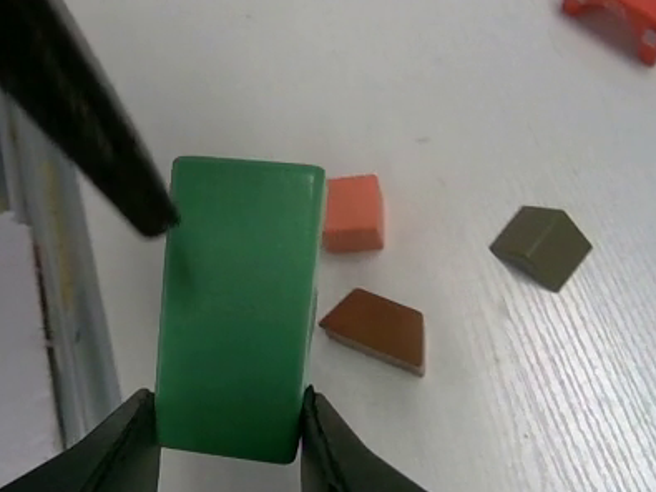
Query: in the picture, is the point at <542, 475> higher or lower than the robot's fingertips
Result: lower
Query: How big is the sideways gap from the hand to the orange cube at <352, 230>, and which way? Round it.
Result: 5 cm to the right
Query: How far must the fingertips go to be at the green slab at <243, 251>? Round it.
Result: about 4 cm
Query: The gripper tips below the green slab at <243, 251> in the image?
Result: yes
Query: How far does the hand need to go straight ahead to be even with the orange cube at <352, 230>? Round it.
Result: about 16 cm
